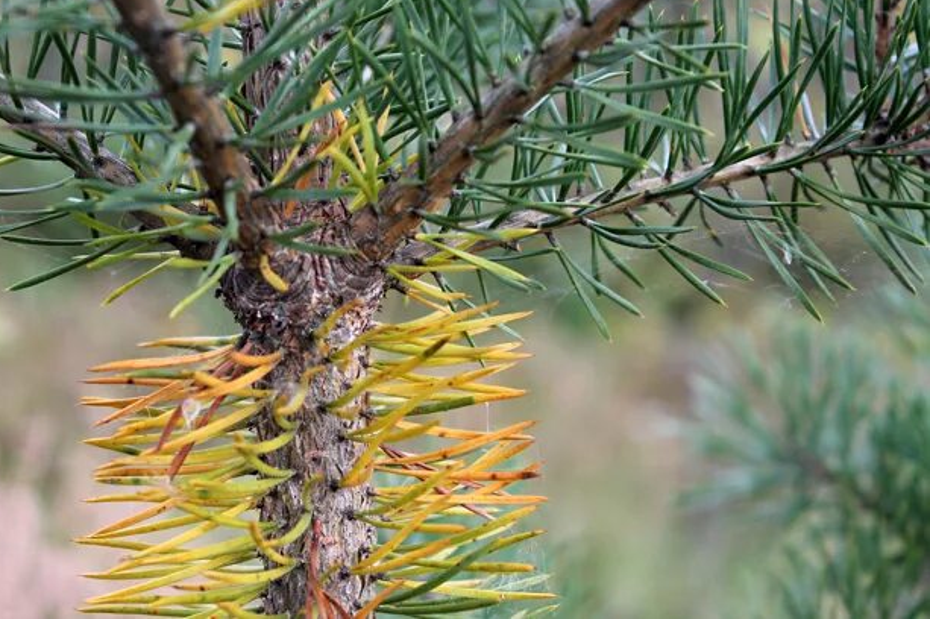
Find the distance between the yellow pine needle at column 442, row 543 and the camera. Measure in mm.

364 mm.

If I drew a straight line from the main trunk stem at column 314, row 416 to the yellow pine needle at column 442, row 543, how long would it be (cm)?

My estimate is 4.0 cm.

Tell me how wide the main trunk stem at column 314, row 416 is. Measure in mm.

It measures about 25 mm.

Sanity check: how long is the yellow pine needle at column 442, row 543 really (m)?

Best guess, 0.042 m.

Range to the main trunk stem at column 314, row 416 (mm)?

It's 375 mm away.

